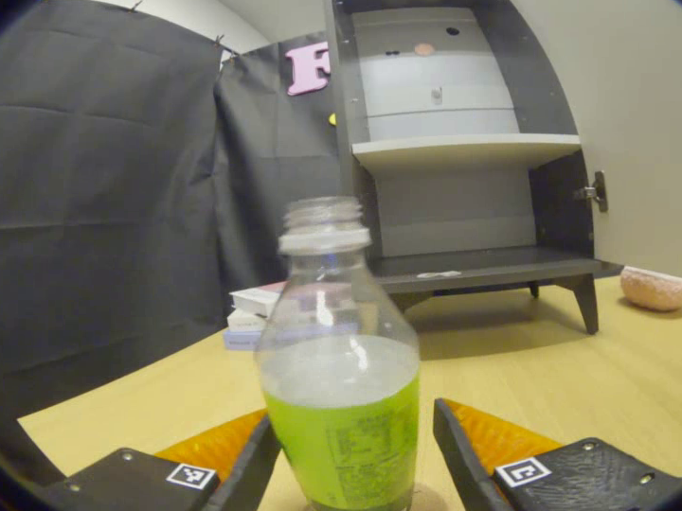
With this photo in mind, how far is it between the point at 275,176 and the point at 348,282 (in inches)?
44.84

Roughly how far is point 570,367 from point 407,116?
0.692m

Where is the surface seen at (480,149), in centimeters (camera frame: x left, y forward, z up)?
(-21.0, 39.6, 18.1)

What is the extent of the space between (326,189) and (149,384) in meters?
0.932

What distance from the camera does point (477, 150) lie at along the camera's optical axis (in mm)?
401

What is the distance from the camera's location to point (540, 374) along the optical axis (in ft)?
1.015

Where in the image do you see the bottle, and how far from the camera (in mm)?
[340, 379], 95 mm

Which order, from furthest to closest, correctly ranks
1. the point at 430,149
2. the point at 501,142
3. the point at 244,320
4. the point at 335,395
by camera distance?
the point at 244,320 → the point at 430,149 → the point at 501,142 → the point at 335,395

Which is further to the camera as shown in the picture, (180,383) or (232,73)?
(232,73)

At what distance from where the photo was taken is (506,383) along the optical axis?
0.311 m

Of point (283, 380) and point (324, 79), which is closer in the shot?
point (283, 380)

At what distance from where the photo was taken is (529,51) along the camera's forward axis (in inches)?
15.27

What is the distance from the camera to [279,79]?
1.202 metres

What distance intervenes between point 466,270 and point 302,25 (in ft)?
10.435

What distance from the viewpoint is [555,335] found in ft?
1.332

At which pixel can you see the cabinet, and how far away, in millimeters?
(455, 125), 645 millimeters

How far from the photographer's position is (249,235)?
116.7 cm

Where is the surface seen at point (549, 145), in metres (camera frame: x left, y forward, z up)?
(-0.308, 0.342, 0.185)

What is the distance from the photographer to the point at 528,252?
51.8 cm
